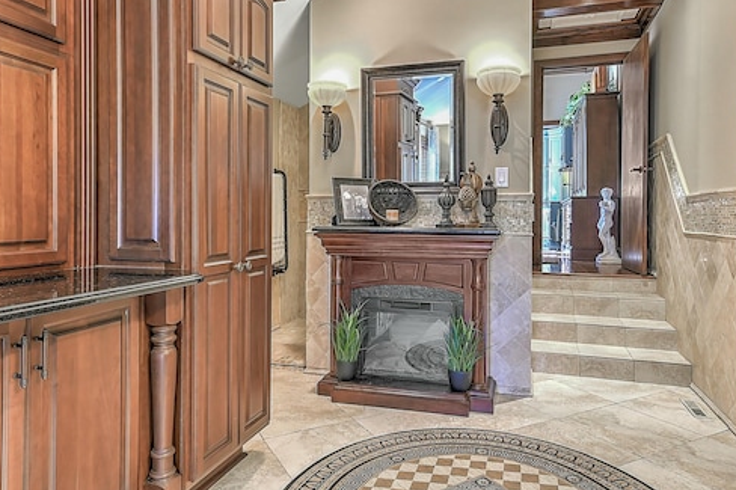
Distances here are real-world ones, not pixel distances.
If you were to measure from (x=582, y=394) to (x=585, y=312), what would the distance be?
3.04ft

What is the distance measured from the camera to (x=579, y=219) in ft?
19.1

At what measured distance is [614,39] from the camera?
4.74 m

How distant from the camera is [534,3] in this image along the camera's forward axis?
4.04 m

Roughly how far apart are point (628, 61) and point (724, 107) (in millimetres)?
2076

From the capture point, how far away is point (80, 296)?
127cm

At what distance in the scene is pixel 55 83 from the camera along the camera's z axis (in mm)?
1692

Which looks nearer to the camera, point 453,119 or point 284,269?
point 453,119

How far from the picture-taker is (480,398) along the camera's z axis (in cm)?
289

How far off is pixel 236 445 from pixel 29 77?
157cm

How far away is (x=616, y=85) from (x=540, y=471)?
16.6ft

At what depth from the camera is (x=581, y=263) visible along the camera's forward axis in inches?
216

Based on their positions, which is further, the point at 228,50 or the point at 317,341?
the point at 317,341

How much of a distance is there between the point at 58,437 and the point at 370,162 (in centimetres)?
245

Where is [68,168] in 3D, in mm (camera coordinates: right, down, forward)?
(-1045, -272, 1763)

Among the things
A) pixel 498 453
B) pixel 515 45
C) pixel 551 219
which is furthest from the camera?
pixel 551 219

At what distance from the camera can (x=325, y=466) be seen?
227 centimetres

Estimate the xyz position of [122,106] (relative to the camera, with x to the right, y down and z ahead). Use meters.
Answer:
(-0.89, -0.51, 1.81)

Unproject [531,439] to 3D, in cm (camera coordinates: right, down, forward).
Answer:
(83, 98, 252)

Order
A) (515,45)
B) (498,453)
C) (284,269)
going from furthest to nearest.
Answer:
(284,269) > (515,45) > (498,453)

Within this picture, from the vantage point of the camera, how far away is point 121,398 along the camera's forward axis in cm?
165

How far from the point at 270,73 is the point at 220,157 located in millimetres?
611

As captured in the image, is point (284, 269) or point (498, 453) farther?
point (284, 269)
